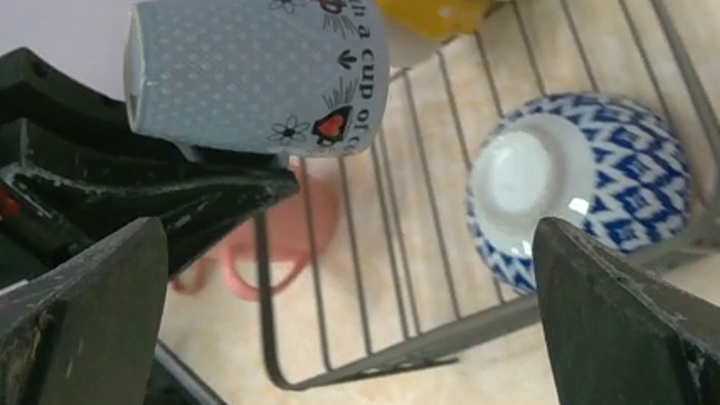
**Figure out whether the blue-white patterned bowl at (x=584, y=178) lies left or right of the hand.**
right

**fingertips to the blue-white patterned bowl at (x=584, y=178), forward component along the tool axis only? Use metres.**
roughly 0.111 metres

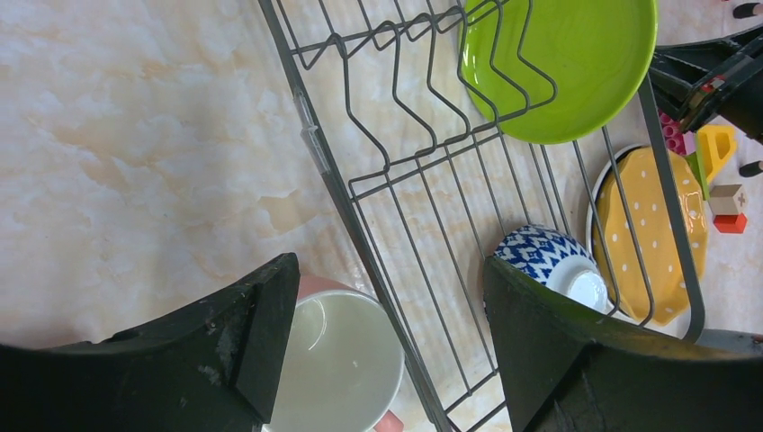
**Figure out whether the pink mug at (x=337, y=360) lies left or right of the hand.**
left

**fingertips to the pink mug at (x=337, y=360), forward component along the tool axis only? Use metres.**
roughly 0.009 metres

